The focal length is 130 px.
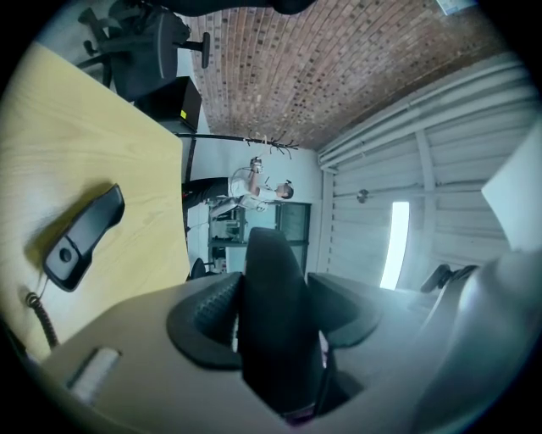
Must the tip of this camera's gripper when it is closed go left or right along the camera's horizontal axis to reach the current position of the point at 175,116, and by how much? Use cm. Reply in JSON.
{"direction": "left", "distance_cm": 70.2}

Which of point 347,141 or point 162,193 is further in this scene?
point 347,141

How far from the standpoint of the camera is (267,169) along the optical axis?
231.2 centimetres

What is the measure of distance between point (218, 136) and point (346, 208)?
234.9cm

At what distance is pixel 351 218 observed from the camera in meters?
2.031

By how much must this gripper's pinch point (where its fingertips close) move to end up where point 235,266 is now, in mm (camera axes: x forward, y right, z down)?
(2326, -758, 1055)

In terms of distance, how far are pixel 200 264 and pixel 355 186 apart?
2740 millimetres

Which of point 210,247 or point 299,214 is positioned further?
point 299,214

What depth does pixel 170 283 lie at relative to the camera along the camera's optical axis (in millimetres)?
358

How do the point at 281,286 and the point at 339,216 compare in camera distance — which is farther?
the point at 339,216

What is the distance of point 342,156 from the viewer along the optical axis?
1772mm

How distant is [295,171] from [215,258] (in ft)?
7.687

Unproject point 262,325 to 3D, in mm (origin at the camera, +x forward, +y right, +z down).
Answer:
(70, -7, 77)

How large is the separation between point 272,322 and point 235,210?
8.172 feet

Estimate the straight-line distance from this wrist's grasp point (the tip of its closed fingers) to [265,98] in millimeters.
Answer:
1793

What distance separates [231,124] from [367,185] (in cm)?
234.1

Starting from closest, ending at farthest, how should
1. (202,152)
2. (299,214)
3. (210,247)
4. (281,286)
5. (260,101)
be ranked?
(281,286), (260,101), (202,152), (210,247), (299,214)

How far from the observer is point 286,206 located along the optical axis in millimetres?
2728

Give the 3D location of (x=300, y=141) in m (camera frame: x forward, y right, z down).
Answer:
(2.194, 0.519, -1.324)

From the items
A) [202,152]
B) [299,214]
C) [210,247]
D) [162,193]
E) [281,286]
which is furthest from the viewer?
[299,214]

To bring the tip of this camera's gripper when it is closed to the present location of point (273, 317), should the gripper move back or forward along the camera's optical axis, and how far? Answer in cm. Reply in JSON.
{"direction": "back", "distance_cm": 3.4}

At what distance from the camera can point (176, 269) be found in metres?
0.422

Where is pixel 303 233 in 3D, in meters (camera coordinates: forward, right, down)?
(2.856, 0.711, 0.485)

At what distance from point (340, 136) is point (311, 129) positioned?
53.9cm

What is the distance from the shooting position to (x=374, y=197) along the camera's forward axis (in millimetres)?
1584

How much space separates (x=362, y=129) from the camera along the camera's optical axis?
134.7 centimetres

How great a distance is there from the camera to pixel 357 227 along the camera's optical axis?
1869 millimetres
